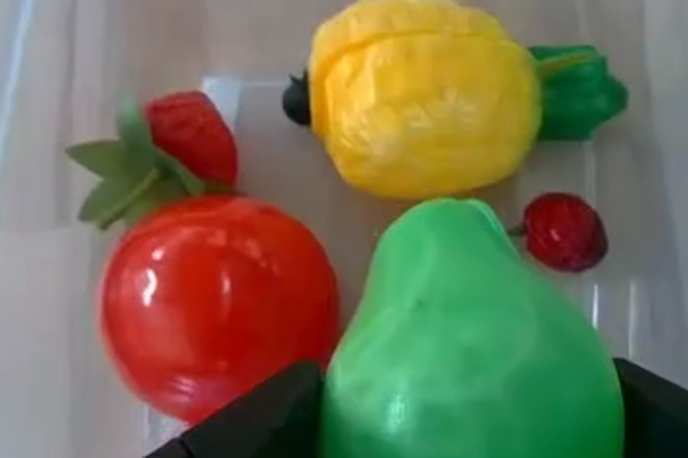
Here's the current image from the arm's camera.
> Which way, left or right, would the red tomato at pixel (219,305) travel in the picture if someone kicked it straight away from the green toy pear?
left
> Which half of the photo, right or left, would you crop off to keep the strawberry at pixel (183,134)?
right
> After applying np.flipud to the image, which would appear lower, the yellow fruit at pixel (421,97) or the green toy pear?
the yellow fruit
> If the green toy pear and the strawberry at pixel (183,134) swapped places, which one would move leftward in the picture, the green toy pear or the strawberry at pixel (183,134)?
the green toy pear
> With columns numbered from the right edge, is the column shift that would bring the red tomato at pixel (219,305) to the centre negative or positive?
negative
